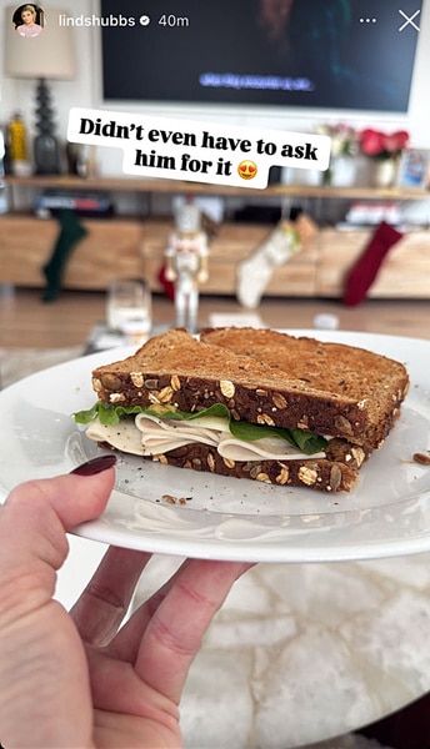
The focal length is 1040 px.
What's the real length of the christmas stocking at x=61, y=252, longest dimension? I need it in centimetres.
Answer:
Estimated 41 centimetres.
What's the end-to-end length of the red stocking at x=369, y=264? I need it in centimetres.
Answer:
Maybe 39 centimetres.
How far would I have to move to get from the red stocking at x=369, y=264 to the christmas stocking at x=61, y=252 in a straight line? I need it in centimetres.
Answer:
roughly 134 centimetres
